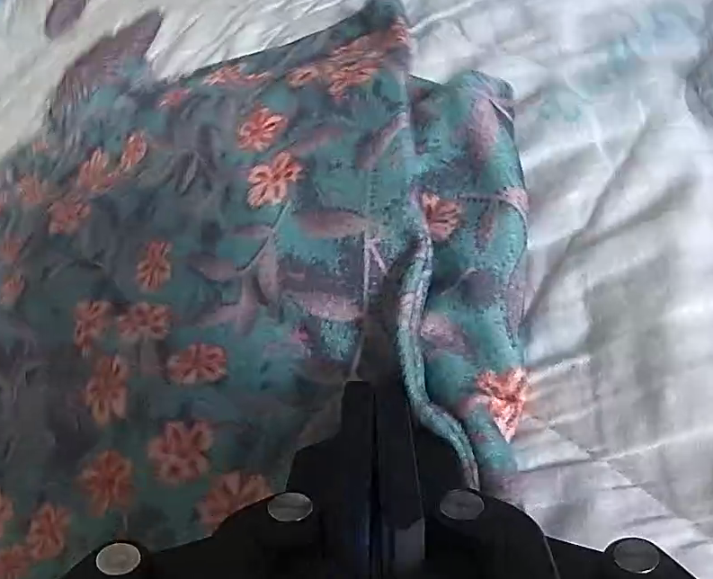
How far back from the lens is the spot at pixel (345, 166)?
14.6 cm
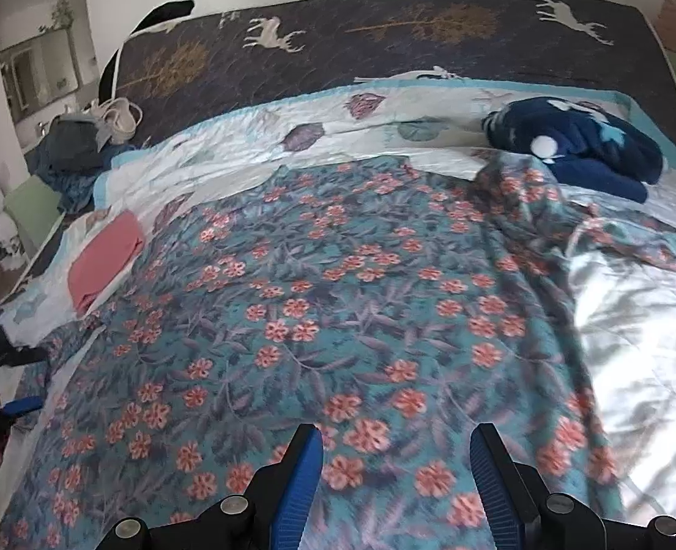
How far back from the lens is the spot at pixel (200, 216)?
44.1 cm
